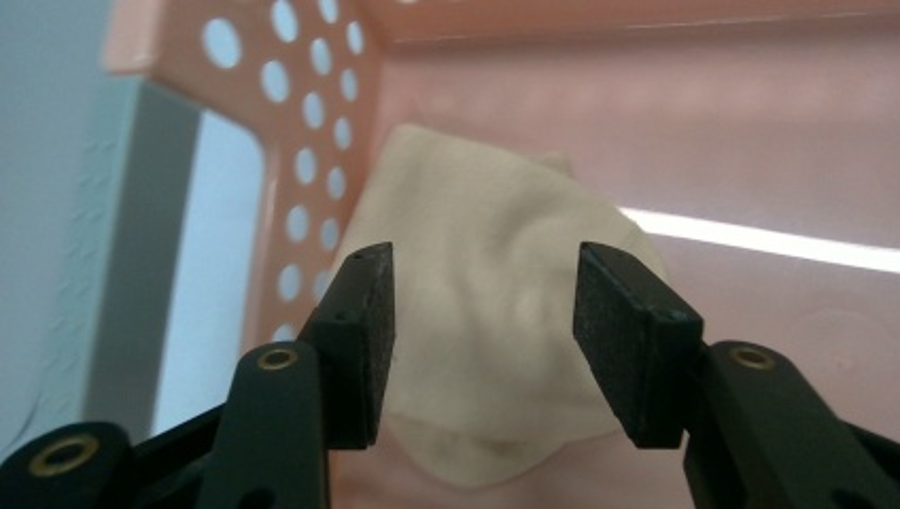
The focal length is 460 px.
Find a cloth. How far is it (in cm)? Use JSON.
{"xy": [485, 217], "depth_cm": 12.9}
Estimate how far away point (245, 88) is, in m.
0.098
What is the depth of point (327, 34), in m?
0.123
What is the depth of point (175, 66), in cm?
8.2
